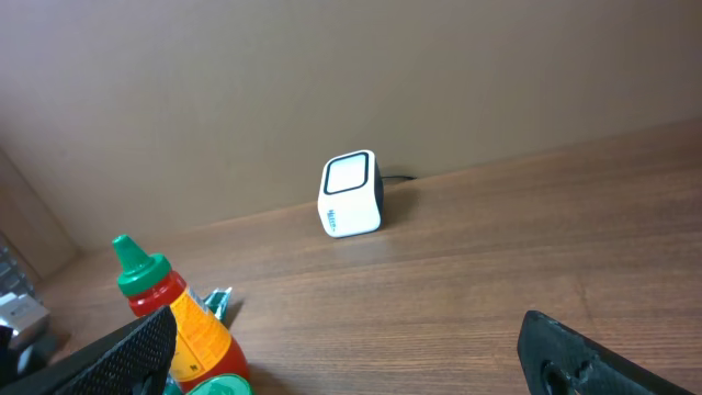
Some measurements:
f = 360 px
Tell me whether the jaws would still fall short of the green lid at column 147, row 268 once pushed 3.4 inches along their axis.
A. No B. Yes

B.

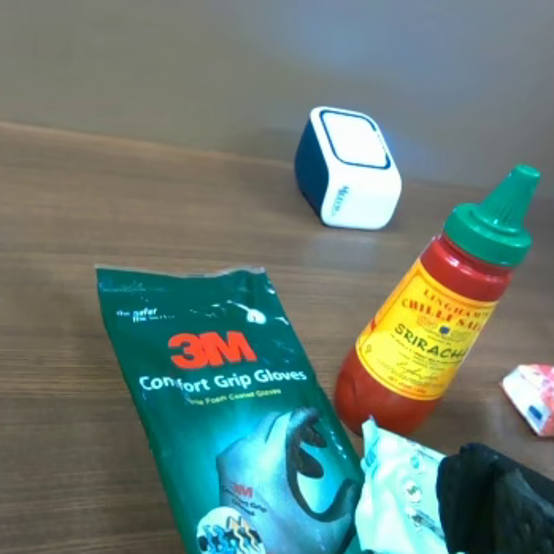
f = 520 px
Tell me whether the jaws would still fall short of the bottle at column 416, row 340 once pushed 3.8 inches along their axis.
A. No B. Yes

B.

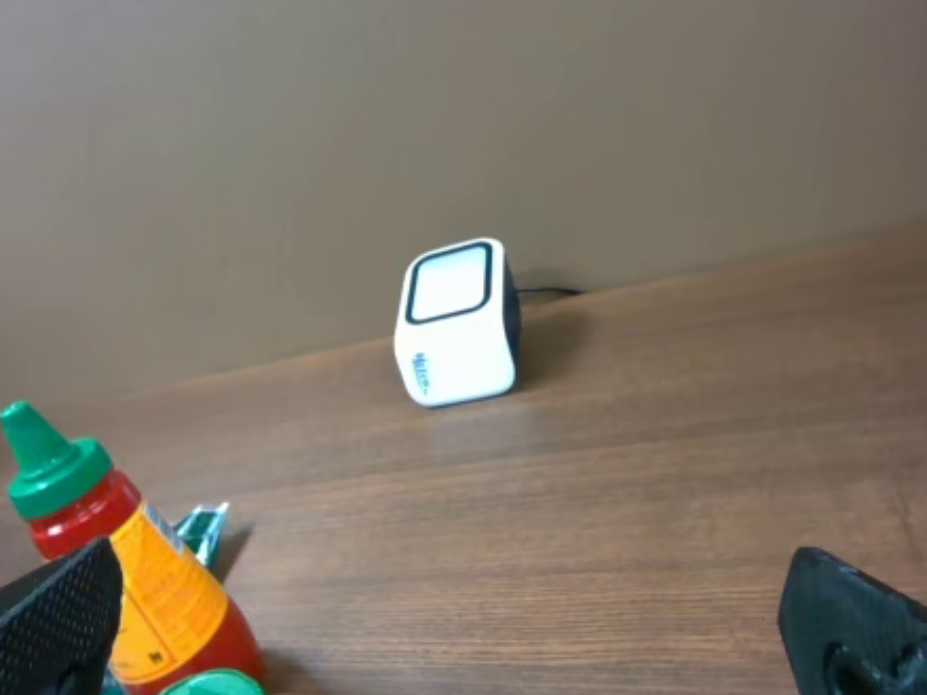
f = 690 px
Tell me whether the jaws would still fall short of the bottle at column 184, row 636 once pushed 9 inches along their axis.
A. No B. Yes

A.

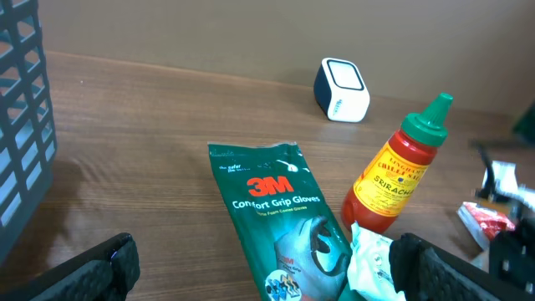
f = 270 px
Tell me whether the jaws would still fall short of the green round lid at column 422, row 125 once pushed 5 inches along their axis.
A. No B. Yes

B.

